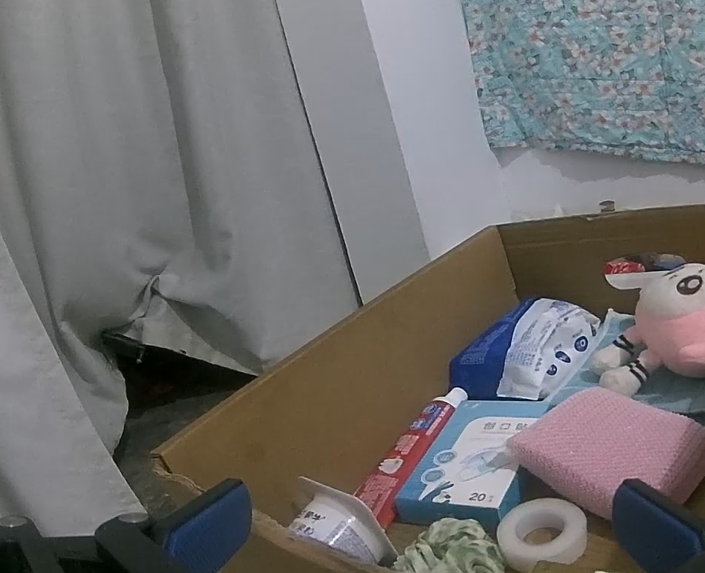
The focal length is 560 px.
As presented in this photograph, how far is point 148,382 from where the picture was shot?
144.6 cm

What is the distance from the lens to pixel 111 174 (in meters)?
1.11

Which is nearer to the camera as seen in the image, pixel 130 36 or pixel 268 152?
pixel 130 36

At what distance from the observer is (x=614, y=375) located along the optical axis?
35.0cm

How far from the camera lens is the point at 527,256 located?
493 mm

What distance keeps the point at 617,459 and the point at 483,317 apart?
0.23 metres

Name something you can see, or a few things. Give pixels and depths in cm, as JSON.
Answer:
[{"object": "tape roll", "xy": [540, 536], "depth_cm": 26.2}, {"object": "pink plush toy", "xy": [697, 323], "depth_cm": 31.8}, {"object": "wipes pack", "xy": [532, 346], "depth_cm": 41.2}, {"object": "blue plaster box", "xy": [465, 465], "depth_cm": 33.9}, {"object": "folded pink cloth", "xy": [615, 450], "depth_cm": 26.8}, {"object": "yoghurt cup", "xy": [338, 525], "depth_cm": 27.1}]

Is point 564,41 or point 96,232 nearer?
point 96,232

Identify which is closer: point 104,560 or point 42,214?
point 104,560

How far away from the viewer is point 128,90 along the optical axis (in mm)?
1120

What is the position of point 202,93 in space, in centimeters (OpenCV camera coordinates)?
(-37.7, -47.2, 123.4)

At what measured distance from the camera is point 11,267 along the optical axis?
2.288 ft

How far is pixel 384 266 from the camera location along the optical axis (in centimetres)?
149.8

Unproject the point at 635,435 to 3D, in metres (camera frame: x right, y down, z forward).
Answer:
(0.161, 0.084, 0.271)

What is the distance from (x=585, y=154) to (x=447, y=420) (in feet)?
5.01

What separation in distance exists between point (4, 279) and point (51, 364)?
149 mm

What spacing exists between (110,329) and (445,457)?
1.12 metres

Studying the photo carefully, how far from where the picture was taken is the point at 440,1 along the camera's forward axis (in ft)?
5.14
